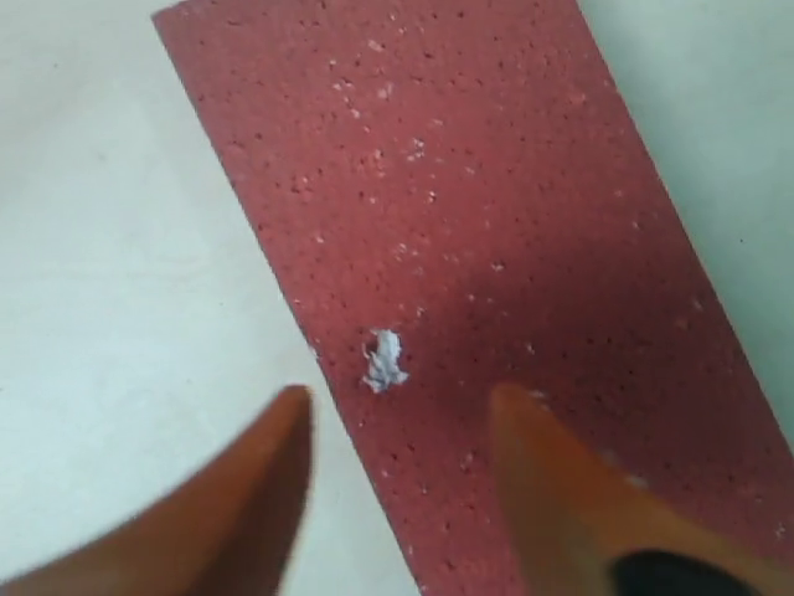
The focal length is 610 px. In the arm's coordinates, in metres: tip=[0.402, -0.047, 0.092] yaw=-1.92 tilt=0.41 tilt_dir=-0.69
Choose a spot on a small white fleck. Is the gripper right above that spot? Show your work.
Small white fleck: pixel (383, 360)
Where the gripper would land: (375, 390)
Error right in the picture: about 0.002 m
Error up in the picture: about 0.008 m
Picture right, in the arm's axes = (cos(yaw), sin(yaw)) = (cos(-1.92), sin(-1.92)) = (-0.342, -0.940)
Picture up, in the arm's axes = (-sin(yaw), cos(yaw)) = (0.940, -0.342)
Move = error right * picture right + error up * picture up = 0.002 * (-0.342, -0.940) + 0.008 * (0.940, -0.342) = (0.007, -0.005) m
Goal = tip + move = (0.402, -0.047) + (0.007, -0.005) = (0.409, -0.052) m
Length of the move = sqrt(0.007^2 + (-0.005)^2) = 0.009 m
Lined up (within 0.02 m)? 0.009 < 0.02, so yes
